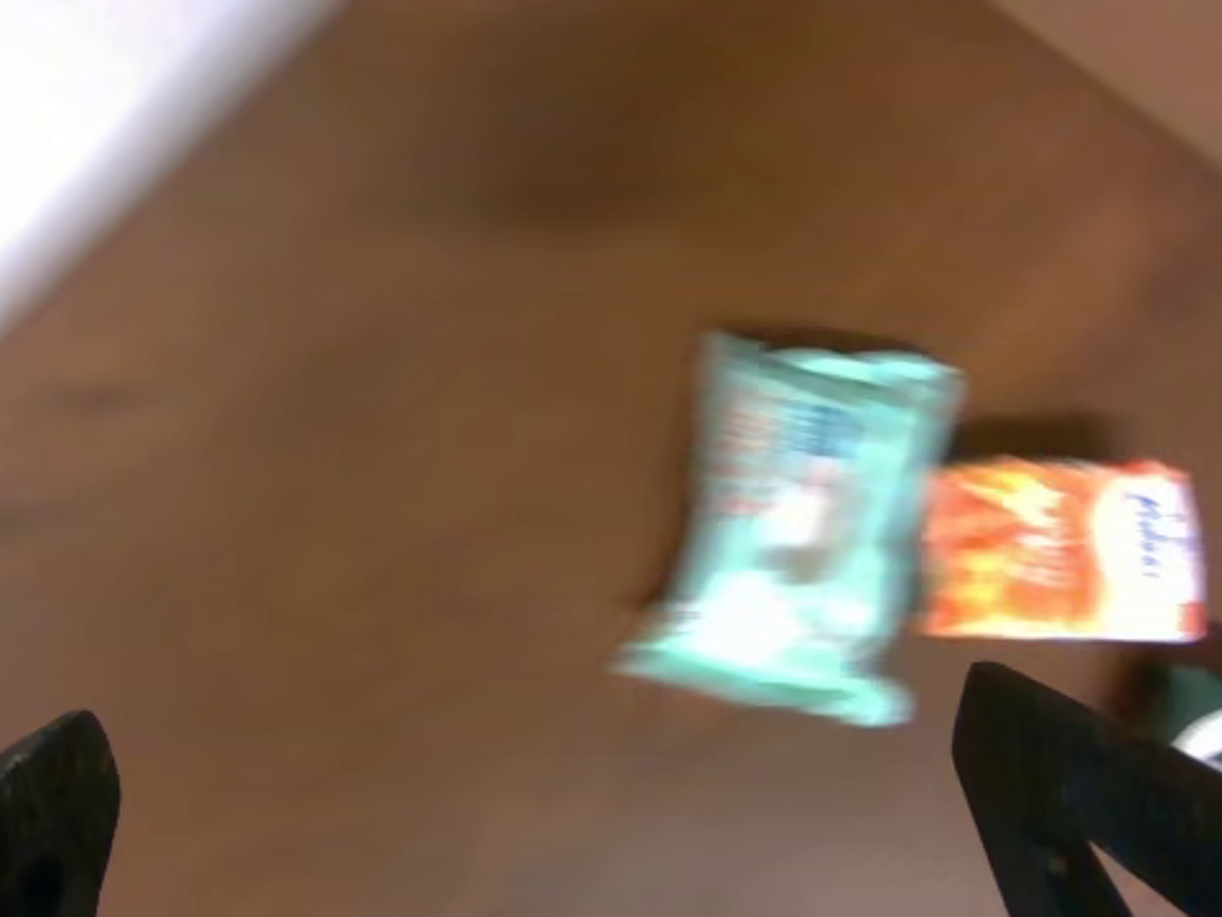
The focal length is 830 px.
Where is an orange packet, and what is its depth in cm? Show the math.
Location: (1047, 551)
Edges: (1061, 641), (1064, 462)
Span in pixels = √((1064 − 1061)² + (641 − 462)²) = 179 px
Physical span ≈ 5.9 cm
Distance = focal length × physical span ÷ span in pixels = 830 × 5.9 ÷ 179 = 27.4 cm
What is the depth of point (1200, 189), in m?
0.290
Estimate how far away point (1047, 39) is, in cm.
30.8
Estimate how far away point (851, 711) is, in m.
0.292
